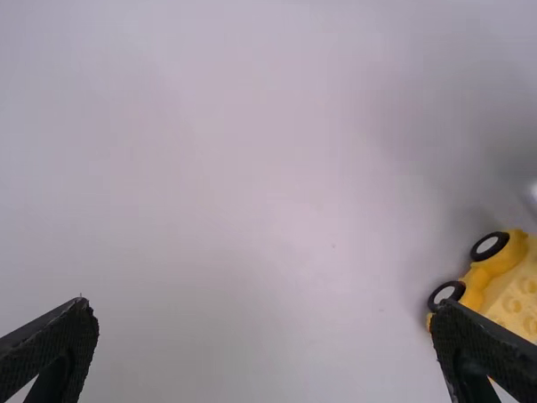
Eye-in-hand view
What distance along the pointing axis separates the jaws from the car at (498, 286), in m?
Approx. 0.097 metres.
Left or right: where is the car at (498, 286) relative to the jaws?
Right.
